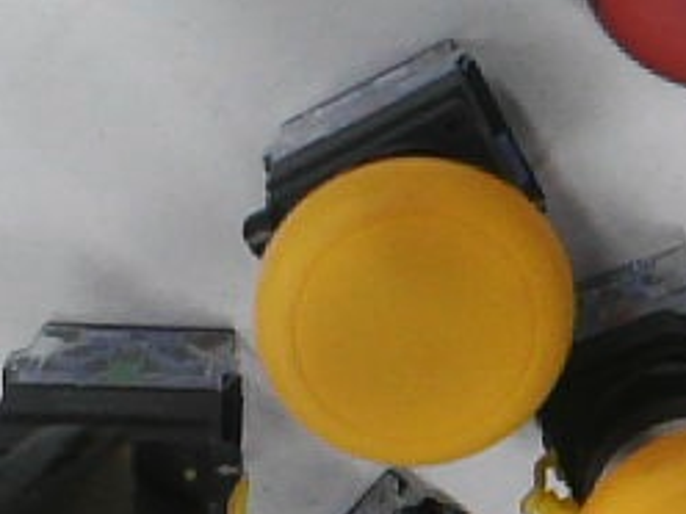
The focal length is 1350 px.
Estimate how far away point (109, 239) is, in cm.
23.1
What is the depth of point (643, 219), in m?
0.24
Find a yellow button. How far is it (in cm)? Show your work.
Location: (413, 286)
Endpoints: (258, 310), (573, 310)
Size in pixels = 573 - 258 = 315 px
Real size ≈ 3.7 cm
Distance from the camera = focal length · real size / size in pixels = 1350 · 3.7 / 315 = 15.9 cm
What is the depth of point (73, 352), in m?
0.23
